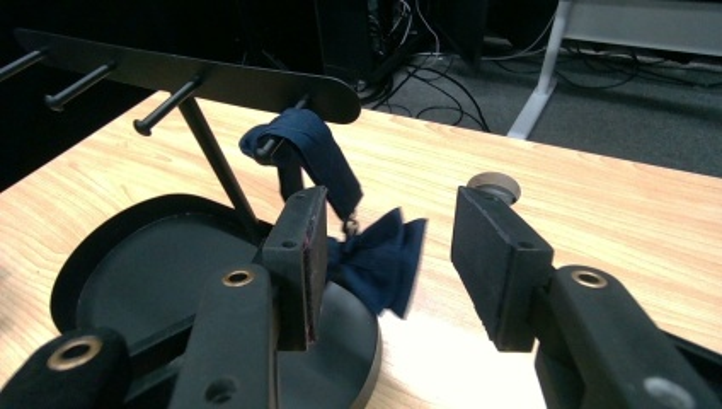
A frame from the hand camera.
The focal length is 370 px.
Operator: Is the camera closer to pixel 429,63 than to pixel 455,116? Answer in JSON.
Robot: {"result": false}
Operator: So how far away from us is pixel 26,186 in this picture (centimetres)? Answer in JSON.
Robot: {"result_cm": 47}
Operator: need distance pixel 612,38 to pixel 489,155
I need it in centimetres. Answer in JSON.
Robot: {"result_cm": 127}
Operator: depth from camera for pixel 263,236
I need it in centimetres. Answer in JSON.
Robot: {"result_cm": 32}
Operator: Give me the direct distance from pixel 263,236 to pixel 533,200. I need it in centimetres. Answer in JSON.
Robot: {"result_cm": 25}
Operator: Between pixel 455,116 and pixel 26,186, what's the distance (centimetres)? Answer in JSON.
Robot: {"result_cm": 135}
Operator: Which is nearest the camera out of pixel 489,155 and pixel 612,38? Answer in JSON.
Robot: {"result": "pixel 489,155"}
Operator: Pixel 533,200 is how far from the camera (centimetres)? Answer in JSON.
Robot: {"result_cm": 34}
